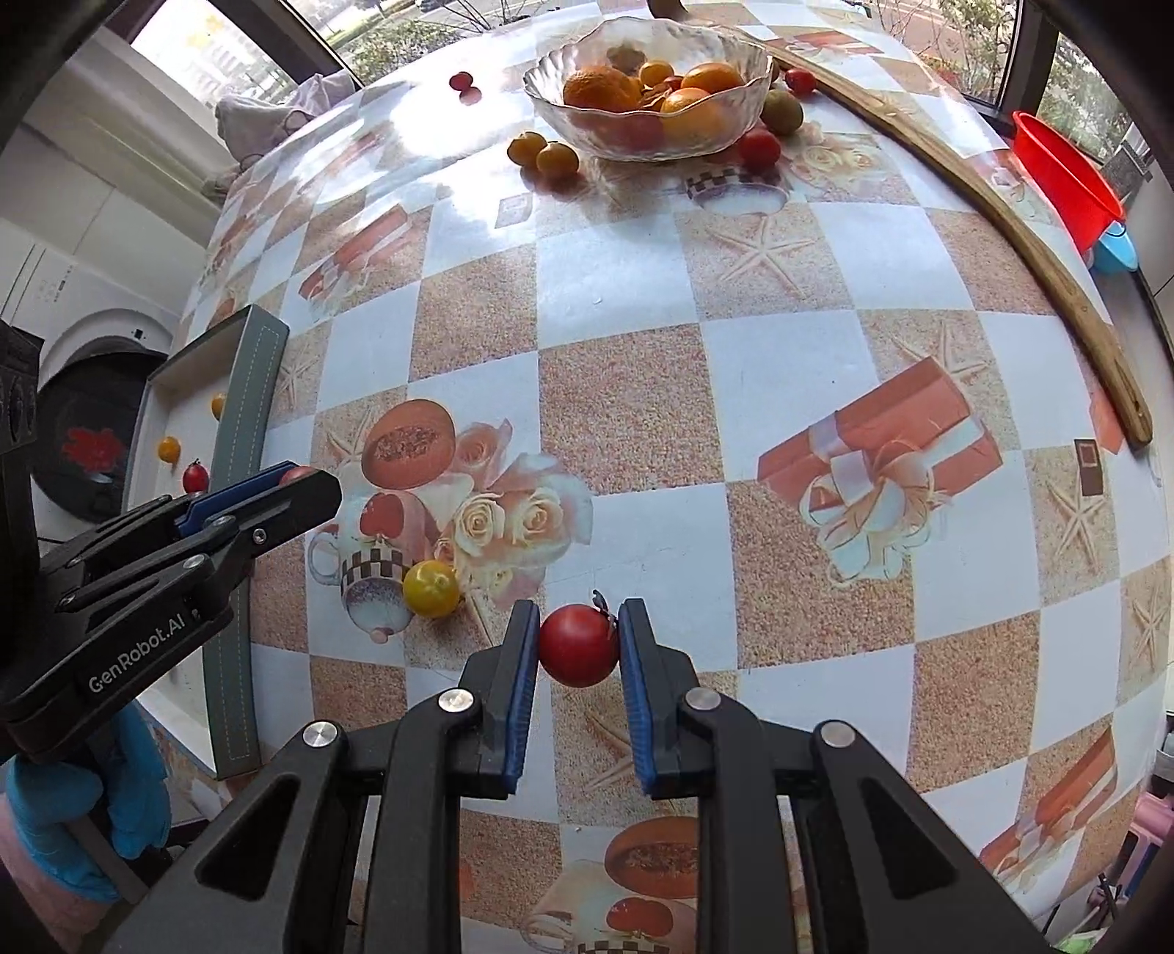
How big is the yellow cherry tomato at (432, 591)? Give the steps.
Physical size: about 2.2 cm
Opposite edges: (422, 561), (441, 618)
Size in the image = sqrt((441 - 422)^2 + (618 - 561)^2) = 60 px
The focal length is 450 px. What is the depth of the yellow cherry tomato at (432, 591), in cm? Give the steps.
Distance = focal length * physical size / size in the image = 450 * 2.2 / 60 = 16.5 cm
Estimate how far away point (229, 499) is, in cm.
13.6
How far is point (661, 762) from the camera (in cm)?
6.5
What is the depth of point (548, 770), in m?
0.149
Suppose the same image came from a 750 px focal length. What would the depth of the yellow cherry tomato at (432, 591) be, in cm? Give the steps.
Distance = focal length * physical size / size in the image = 750 * 2.2 / 60 = 27.5 cm
